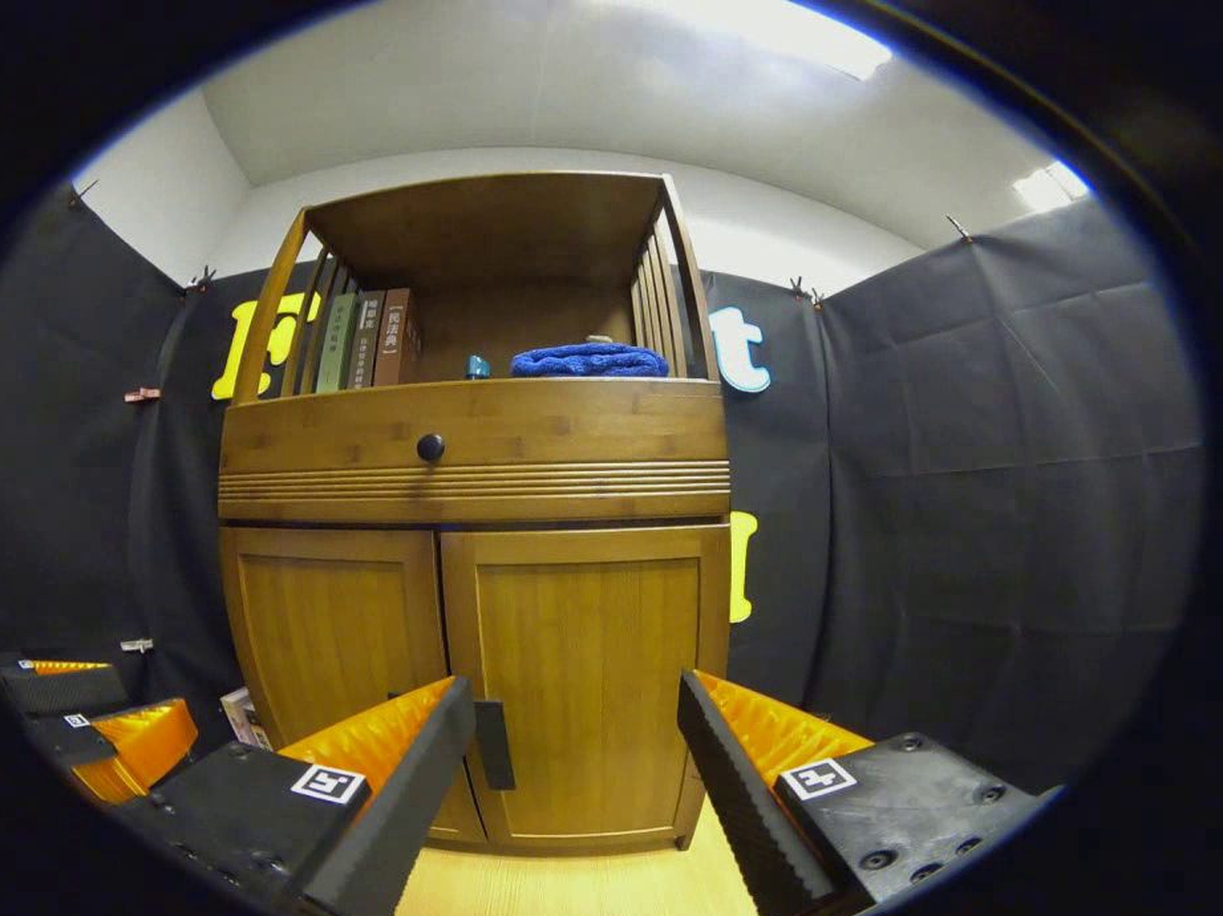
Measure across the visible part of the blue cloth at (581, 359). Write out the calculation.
True size ≈ 18.0 cm
Opposite edges: (513, 359), (663, 359)
Apparent size = 663 - 513 = 150 px
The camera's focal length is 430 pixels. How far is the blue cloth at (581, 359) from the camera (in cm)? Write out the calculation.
Depth = focal length · true size / apparent size = 430 · 18.0 / 150 = 51.6 cm
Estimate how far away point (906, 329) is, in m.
0.811
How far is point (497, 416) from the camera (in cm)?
39.0
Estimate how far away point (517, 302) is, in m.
0.816
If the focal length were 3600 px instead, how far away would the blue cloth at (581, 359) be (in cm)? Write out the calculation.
Depth = focal length · true size / apparent size = 3600 · 18.0 / 150 = 432.0 cm
